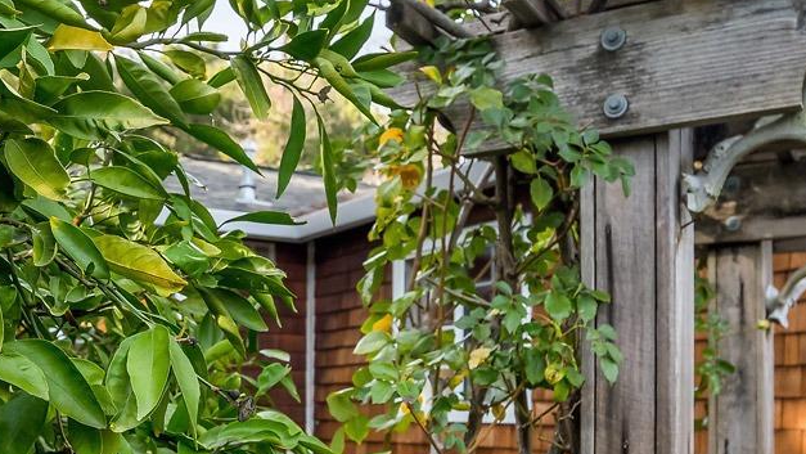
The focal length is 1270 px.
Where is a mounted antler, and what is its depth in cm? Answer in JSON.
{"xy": [793, 133], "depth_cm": 208.1}
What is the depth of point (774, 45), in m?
1.758
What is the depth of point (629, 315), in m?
1.879
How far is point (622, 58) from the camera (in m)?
1.884
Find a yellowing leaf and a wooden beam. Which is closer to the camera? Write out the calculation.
Yellowing leaf: pixel (138, 263), depth ≈ 109.9 cm
Wooden beam: pixel (701, 49), depth ≈ 180.7 cm
Compare the depths: 109.9 < 180.7
Closer to the camera: yellowing leaf
